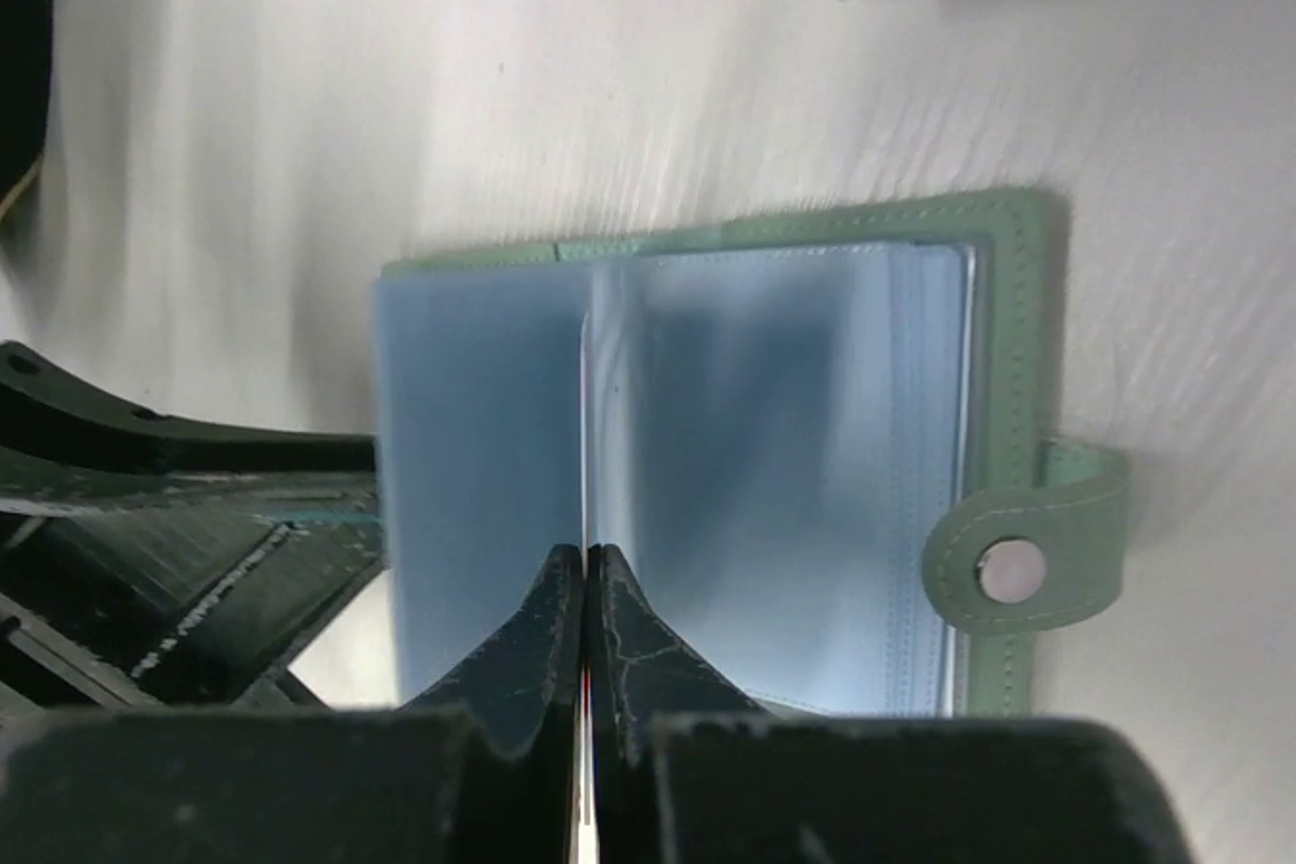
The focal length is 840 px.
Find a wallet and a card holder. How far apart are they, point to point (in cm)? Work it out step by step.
Wallet: at (737, 396), depth ≈ 17.2 cm
Card holder: at (1038, 512), depth ≈ 13.2 cm
Difference across the image ≈ 4.7 cm
Depth difference = 17.2 - 13.2 = 4.0 cm
Total distance = √(difference across the image² + depth difference²) = √(4.7² + 4.0²) = 6.2 cm
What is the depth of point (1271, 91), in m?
0.12
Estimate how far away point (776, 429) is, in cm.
16.8
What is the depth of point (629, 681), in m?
0.08
